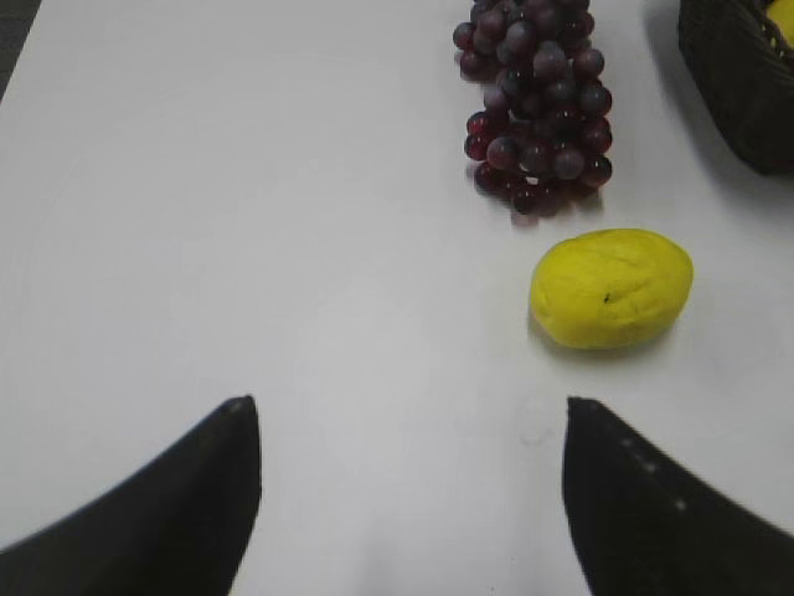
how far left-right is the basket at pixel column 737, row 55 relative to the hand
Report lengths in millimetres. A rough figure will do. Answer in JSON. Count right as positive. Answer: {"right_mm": 186}
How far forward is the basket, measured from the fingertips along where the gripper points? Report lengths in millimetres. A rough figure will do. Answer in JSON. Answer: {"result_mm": 268}
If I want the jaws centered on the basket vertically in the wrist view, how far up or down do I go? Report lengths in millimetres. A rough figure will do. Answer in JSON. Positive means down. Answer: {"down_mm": -70}
